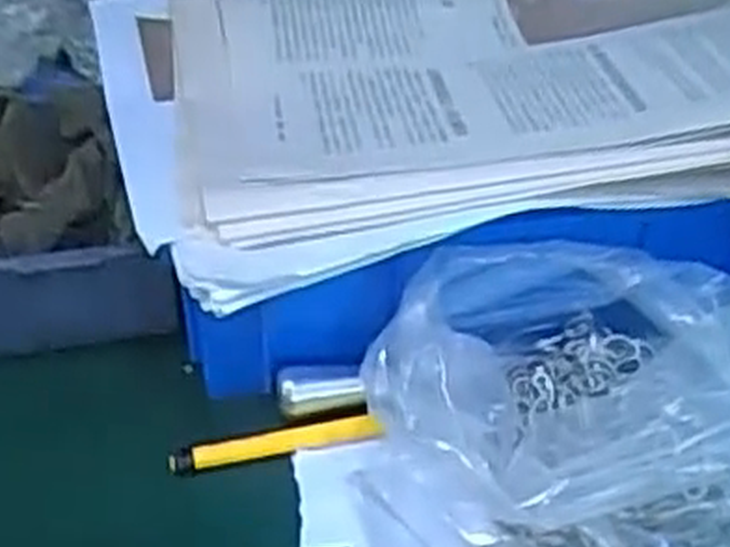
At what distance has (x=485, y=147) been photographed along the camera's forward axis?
0.429 meters

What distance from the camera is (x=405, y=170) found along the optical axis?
422mm

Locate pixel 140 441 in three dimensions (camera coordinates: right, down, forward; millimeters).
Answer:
(-89, 68, 466)

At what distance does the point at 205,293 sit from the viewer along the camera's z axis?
40.2cm

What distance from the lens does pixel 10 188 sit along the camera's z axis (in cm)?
53.2

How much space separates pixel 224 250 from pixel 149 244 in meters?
0.028

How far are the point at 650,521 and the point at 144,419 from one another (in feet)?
0.692

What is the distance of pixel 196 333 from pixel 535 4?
0.229 meters

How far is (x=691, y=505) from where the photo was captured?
397 mm

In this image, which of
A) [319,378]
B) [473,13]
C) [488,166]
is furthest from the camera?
[473,13]

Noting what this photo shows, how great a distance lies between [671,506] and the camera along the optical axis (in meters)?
0.396

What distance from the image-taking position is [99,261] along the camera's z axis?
19.15 inches

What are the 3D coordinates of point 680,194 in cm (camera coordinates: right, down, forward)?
(12.5, -3.1, 44.0)

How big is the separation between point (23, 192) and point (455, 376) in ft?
0.728

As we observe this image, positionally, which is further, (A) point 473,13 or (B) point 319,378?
(A) point 473,13

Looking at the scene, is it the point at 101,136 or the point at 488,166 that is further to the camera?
the point at 101,136

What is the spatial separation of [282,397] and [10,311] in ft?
0.407

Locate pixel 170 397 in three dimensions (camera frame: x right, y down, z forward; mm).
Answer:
(-81, 52, 490)

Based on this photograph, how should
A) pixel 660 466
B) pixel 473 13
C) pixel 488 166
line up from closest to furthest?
pixel 660 466 → pixel 488 166 → pixel 473 13

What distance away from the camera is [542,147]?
0.433 metres

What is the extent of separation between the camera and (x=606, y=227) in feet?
1.477

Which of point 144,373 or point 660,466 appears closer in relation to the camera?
point 660,466

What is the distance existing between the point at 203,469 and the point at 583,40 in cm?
25.7
